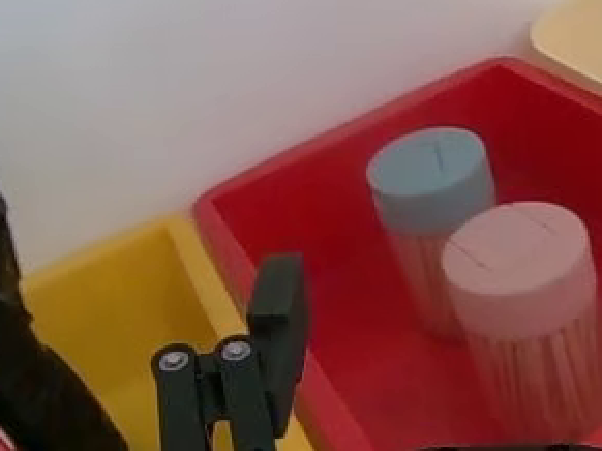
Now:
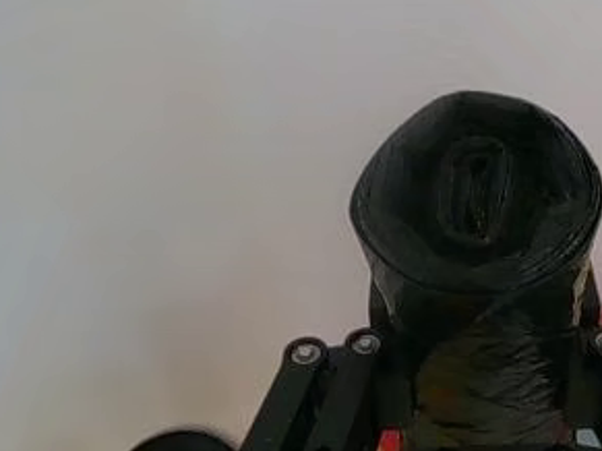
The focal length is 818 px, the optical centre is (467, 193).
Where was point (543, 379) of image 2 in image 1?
moved
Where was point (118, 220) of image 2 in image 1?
out of view
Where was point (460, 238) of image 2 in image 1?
moved
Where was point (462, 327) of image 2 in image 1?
moved
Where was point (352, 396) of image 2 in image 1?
on the gripper
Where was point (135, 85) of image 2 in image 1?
out of view
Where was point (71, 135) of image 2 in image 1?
out of view
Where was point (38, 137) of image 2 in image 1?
out of view
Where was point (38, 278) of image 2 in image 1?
out of view
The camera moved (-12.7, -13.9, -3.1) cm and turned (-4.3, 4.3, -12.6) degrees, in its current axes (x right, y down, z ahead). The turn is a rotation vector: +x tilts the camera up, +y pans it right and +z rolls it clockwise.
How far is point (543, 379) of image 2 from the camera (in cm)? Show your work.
In image 1: it moved, so can't triangulate
Depth ~ 15.5 cm
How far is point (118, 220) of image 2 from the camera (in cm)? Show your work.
In image 1: out of view, so can't triangulate
Depth ~ 30.5 cm
